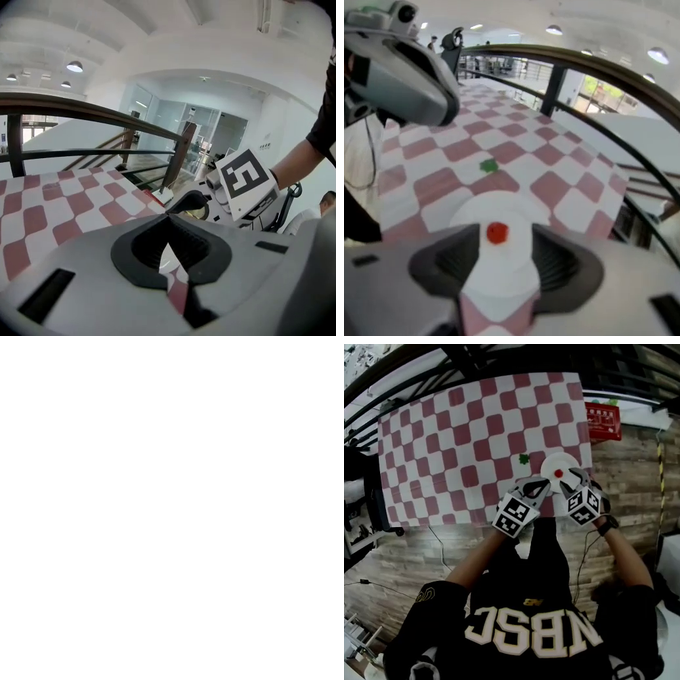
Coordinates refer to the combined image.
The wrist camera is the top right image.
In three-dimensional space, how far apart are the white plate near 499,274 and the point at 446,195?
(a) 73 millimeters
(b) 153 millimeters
b

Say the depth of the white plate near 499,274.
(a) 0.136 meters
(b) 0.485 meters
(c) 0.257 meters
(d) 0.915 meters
a

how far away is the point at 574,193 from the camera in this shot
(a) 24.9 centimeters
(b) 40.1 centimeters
a

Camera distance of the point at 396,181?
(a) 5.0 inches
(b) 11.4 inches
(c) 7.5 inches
c

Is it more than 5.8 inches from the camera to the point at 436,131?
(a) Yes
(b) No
a

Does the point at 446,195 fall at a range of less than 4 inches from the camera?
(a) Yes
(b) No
b

